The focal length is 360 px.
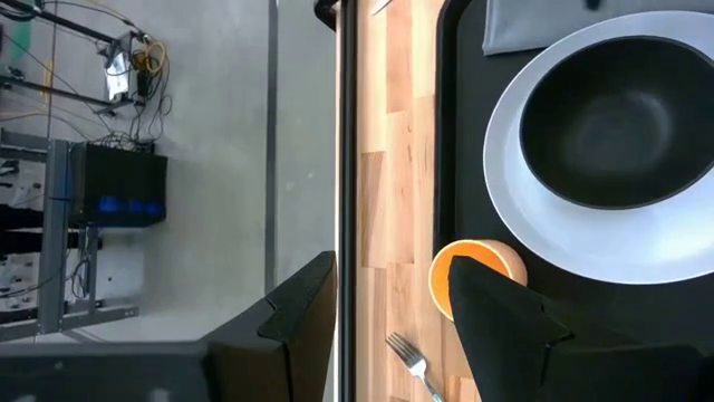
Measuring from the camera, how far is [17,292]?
2.370 metres

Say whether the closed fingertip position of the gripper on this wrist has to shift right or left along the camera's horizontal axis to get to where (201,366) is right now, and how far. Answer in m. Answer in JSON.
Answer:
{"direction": "left", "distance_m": 0.026}

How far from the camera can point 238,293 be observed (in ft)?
6.594

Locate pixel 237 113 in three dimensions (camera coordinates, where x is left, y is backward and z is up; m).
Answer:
(0.724, -2.117, 0.536)

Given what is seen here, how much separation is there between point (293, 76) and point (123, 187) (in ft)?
4.432

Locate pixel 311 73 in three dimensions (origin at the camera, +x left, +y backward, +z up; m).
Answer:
(0.239, -1.776, 0.647)

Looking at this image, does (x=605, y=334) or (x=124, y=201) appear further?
(x=124, y=201)

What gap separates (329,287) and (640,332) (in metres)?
0.401

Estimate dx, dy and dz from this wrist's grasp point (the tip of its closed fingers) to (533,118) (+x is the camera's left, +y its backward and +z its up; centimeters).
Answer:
(-16.6, -25.5, 10.6)

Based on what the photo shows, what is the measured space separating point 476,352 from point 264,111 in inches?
80.23

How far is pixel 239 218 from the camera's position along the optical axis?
204.3 cm

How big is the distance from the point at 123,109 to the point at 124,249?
45.04 inches

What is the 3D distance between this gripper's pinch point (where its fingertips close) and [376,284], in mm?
429

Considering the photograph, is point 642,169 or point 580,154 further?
point 580,154

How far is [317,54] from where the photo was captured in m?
1.763

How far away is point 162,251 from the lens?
8.161 feet

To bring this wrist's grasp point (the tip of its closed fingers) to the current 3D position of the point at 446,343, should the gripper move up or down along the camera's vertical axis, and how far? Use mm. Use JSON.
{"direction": "down", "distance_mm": 159}

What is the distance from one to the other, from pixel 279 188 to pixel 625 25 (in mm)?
1655

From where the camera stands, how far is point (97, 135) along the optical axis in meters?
2.946

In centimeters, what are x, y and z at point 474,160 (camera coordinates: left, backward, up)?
(-14.5, -45.7, 5.6)

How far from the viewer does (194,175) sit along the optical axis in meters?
2.328

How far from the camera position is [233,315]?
201.7cm

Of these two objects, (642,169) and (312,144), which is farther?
(312,144)

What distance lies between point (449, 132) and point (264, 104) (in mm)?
1691

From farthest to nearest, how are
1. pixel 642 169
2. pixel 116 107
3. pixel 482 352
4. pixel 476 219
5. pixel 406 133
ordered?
pixel 116 107, pixel 406 133, pixel 476 219, pixel 642 169, pixel 482 352

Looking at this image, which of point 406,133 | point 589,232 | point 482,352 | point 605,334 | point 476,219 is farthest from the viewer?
point 406,133

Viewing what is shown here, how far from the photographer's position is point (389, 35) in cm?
54.2
